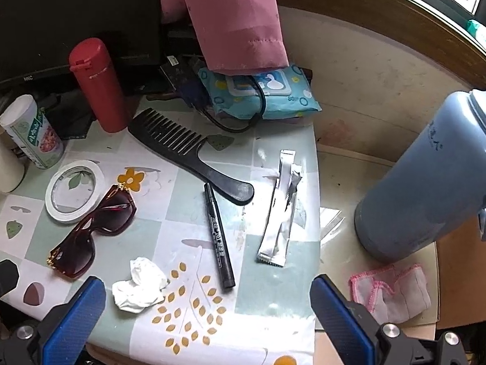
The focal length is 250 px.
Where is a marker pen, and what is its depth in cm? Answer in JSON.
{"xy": [219, 237], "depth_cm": 28.8}
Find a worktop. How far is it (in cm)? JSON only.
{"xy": [227, 339], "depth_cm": 24.2}
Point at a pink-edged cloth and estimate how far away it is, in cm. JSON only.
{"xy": [391, 292], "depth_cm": 34.2}
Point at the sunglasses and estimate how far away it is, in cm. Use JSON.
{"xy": [92, 233], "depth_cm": 31.3}
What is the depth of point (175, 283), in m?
0.280
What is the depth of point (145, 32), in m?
0.284
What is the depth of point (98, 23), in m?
0.266
